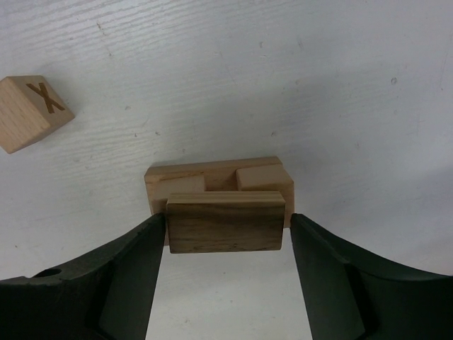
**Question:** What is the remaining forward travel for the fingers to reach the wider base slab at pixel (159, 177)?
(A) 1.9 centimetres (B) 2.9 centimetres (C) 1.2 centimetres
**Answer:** B

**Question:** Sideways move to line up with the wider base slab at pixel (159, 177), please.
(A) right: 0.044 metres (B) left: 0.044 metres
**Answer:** B

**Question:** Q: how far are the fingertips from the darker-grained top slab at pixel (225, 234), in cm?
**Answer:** 1.4 centimetres

